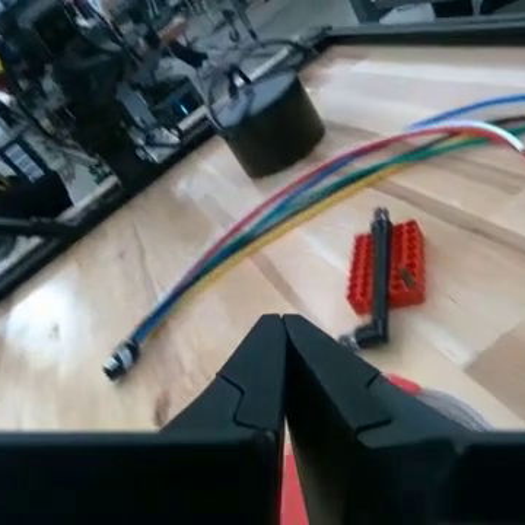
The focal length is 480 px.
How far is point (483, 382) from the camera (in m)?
0.23
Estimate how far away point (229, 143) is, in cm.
51.4
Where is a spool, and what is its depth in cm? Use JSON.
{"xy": [270, 124], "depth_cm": 48.4}
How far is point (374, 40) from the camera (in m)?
0.65
